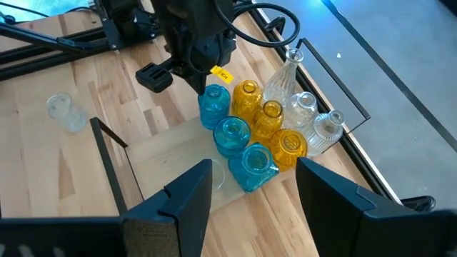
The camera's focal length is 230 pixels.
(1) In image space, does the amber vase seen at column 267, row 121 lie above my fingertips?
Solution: yes
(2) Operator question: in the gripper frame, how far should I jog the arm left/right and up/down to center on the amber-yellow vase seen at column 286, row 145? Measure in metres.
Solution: right 0.082, down 0.114
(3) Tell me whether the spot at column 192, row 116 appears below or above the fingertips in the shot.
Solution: above
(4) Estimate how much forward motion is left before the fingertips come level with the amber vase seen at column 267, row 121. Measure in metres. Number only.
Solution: 0.303
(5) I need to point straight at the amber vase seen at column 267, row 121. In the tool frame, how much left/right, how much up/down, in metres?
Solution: right 0.051, down 0.081
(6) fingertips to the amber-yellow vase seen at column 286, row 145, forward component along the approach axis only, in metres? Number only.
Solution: 0.270
